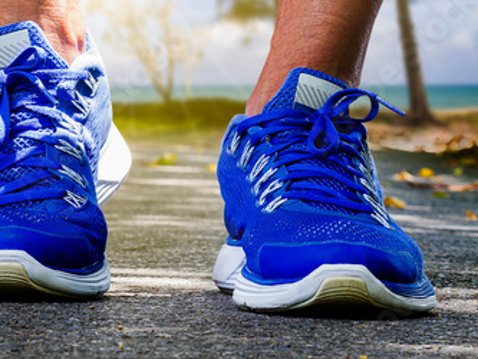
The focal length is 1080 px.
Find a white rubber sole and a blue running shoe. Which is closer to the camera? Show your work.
White rubber sole: pixel (310, 287), depth ≈ 60.2 cm
Blue running shoe: pixel (29, 174), depth ≈ 67.5 cm
Depths: 60.2 < 67.5
Answer: white rubber sole
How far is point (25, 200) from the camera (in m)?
0.66
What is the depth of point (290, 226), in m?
0.64
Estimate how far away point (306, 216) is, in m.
0.64
